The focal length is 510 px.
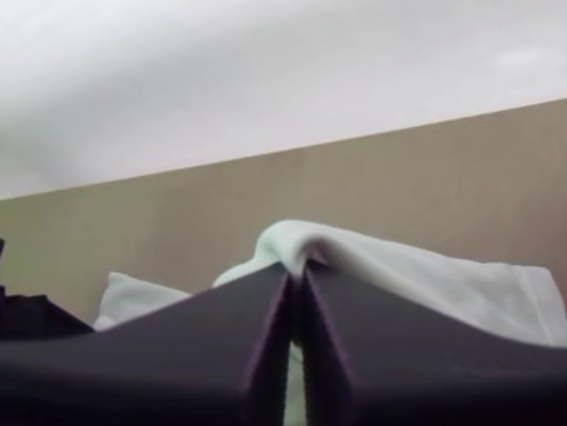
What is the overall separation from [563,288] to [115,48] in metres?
0.471

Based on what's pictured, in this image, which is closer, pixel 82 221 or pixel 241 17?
pixel 241 17

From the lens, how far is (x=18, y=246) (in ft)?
2.296

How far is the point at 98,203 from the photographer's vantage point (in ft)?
2.098

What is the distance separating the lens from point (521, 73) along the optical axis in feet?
1.448

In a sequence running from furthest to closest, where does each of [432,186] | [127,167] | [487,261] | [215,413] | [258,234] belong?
1. [127,167]
2. [258,234]
3. [432,186]
4. [487,261]
5. [215,413]

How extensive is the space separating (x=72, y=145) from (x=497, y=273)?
22.65 inches

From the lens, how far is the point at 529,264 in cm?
34.8

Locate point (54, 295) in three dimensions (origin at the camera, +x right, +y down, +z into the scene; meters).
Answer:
(-0.292, 0.113, 0.606)

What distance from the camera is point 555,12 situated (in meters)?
0.386

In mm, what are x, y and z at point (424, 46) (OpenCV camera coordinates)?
(133, -153, 447)

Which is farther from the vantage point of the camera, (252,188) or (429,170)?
(252,188)

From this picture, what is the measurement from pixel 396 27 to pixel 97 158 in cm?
45.7

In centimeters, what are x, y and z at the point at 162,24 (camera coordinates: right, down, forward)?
(-11.8, -17.9, 45.9)

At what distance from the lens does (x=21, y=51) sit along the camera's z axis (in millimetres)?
507

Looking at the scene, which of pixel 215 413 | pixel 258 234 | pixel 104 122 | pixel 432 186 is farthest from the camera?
pixel 104 122

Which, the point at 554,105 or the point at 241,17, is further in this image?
the point at 241,17

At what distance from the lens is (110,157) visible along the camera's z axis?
2.246 ft

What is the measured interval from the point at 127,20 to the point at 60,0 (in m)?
0.074

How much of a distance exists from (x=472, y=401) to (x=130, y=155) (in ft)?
2.225

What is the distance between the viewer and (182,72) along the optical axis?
0.518 metres

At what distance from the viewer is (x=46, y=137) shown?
65.7 centimetres

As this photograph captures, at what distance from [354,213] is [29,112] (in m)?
0.451
